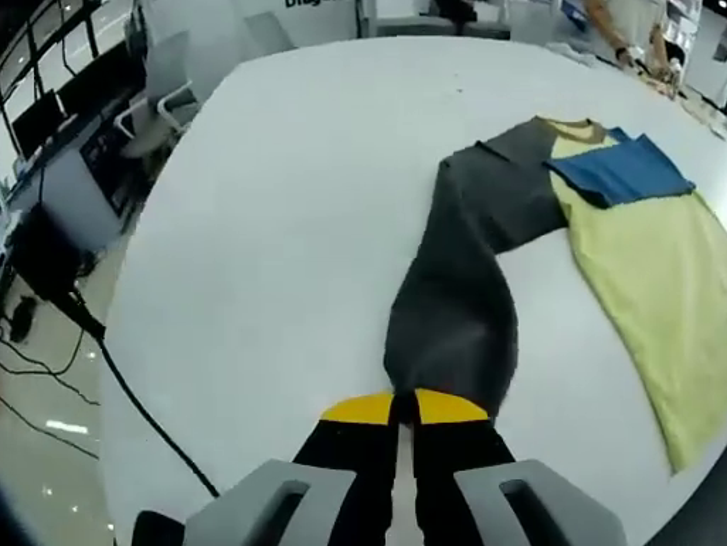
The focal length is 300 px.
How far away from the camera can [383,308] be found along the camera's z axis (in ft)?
0.655

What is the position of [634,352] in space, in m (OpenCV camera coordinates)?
(0.192, 0.062, 0.145)

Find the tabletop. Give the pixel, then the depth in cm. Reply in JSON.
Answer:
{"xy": [269, 230], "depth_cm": 25.5}

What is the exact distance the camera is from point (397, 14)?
1404 millimetres

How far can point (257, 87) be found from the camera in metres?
0.523

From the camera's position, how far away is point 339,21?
70.60 inches

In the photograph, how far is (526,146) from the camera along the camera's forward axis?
11.71 inches

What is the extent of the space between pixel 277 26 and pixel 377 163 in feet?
6.178

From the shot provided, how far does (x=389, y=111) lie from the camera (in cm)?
37.3

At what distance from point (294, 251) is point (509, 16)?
241.9 cm

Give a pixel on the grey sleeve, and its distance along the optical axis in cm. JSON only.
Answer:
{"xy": [461, 280], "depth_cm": 18.0}

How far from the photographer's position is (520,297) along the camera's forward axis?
19.0cm

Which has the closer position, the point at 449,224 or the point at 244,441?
the point at 244,441

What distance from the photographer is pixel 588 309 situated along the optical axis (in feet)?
0.572

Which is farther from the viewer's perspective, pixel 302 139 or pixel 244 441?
pixel 302 139

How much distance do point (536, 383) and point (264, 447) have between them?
0.559ft

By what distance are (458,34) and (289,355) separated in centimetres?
224.4

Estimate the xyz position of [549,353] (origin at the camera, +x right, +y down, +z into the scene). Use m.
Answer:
(0.118, 0.055, 0.163)
